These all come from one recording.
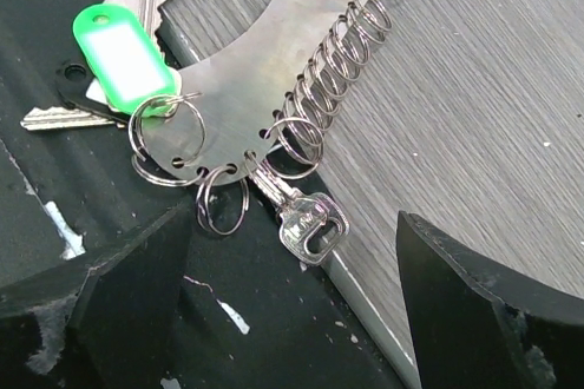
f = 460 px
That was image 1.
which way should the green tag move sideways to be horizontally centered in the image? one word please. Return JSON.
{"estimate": "right"}
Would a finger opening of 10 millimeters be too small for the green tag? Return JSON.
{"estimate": true}
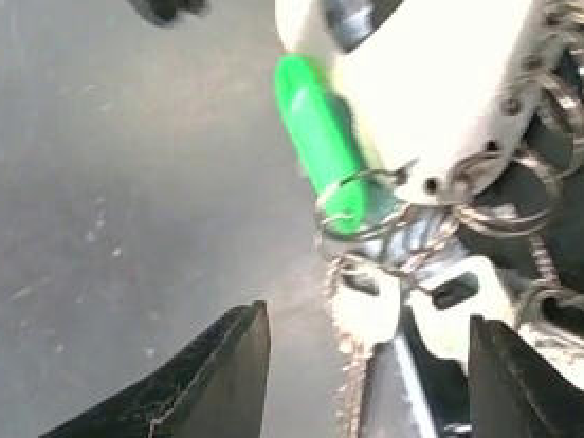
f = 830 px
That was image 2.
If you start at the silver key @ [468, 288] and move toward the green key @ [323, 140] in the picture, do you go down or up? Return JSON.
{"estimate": "up"}
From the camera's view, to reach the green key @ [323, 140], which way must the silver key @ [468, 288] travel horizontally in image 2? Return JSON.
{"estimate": "left"}
